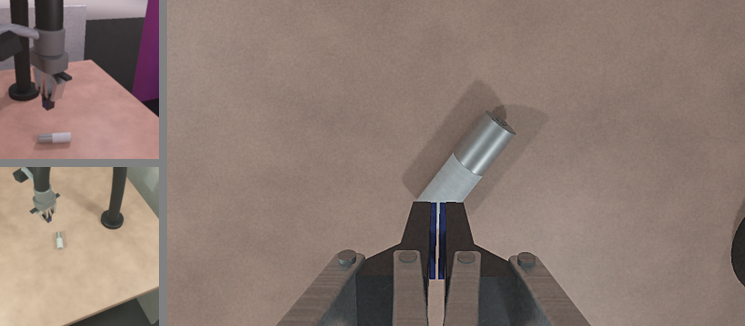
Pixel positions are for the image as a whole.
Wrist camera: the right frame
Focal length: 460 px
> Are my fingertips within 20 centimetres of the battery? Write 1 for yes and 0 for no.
1
